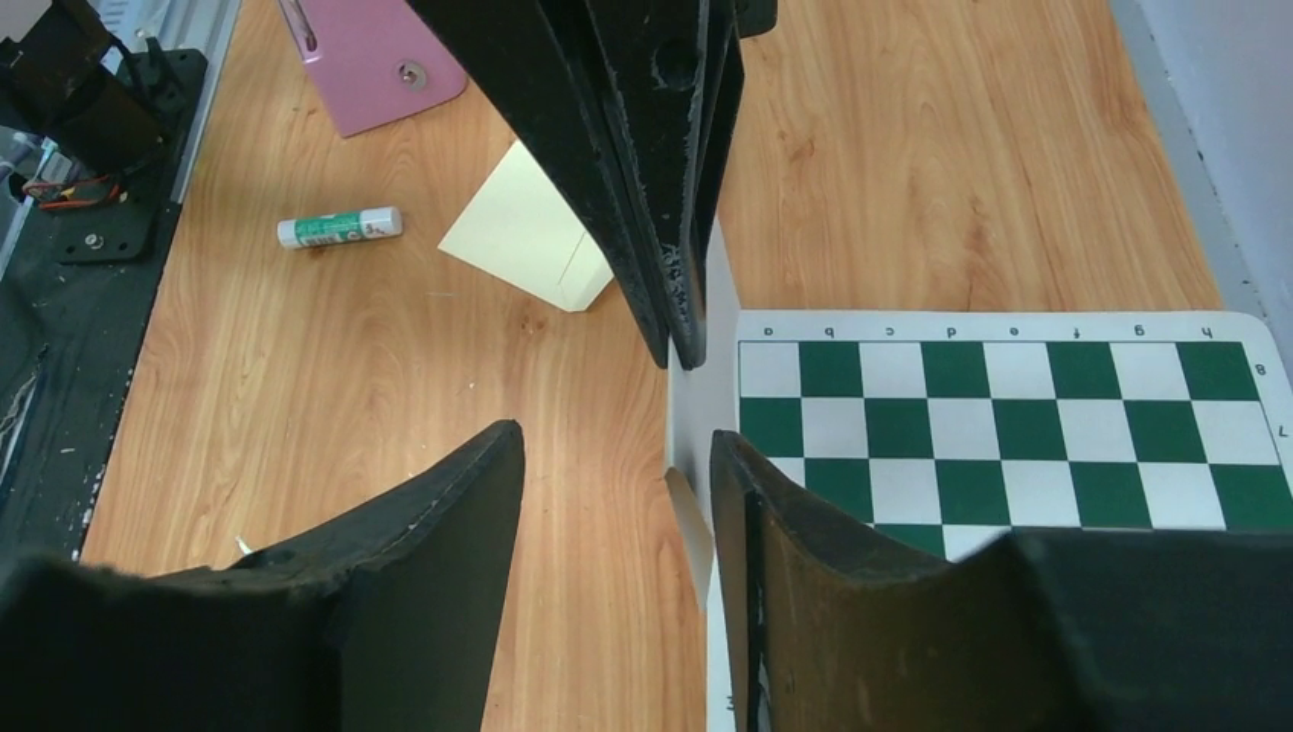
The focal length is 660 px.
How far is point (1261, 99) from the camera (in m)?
0.405
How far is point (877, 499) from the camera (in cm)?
37.0
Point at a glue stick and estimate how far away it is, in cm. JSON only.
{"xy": [357, 224], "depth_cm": 45.0}
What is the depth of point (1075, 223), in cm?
42.5
